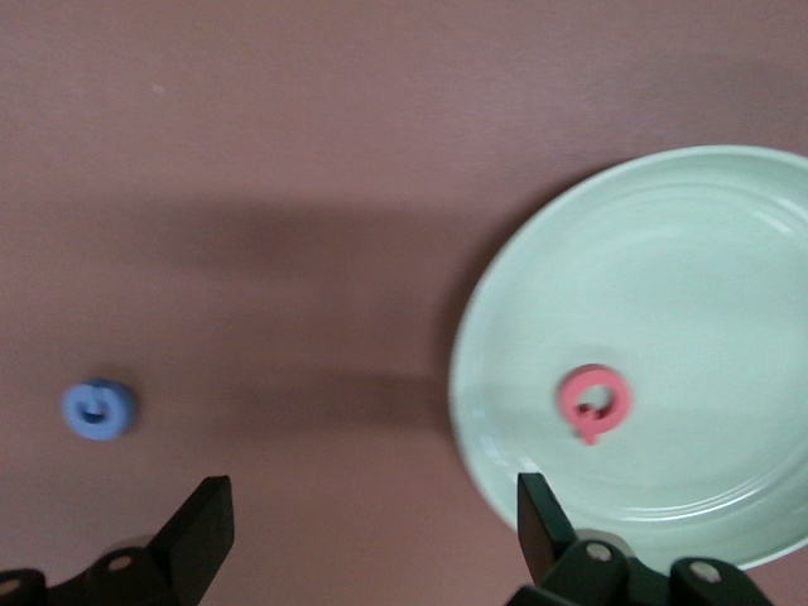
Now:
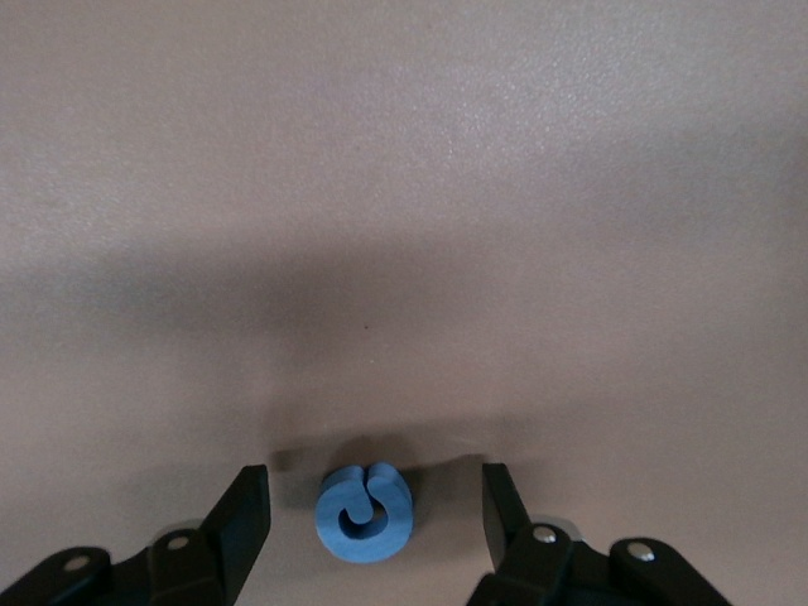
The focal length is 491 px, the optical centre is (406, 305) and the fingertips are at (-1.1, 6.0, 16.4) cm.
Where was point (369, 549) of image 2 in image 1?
[95, 431]
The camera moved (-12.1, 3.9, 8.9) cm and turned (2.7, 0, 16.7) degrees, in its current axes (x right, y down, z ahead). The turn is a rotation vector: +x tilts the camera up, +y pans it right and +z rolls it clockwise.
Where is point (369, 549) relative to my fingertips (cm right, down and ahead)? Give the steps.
Match in image 1: (95, 431)
Lens distortion: small
With the camera's turn undone = (95, 431) rotated by (-2.7, 0, -16.7) degrees = (143, 542)
Disparity in x = 143 - 369 = -226 px
Pixels from centre = 143 - 406 = -263 px
Depth = (focal length × move right - pixels from centre × move ahead) / disparity = (491 × (-12.1) - (-263) × 8.9) / (-226) = (-5941.1 - (-2340.7)) / (-226) = -3600.4 / (-226) = 15.9 cm
Right of the camera = (x - centre x) × depth / focal length = (369 - 406) × 15.9 / 491 = -1.2 cm
Down from the camera = (y - centre y) × depth / focal length = (549 - 305) × 15.9 / 491 = 7.9 cm
Offset = (right, down, depth) - fingertips = (-1.2, 7.9, 15.9) - (-1.1, 6.0, 16.4) = (-0.1, 1.9, -0.5) cm
Between the fingers? no
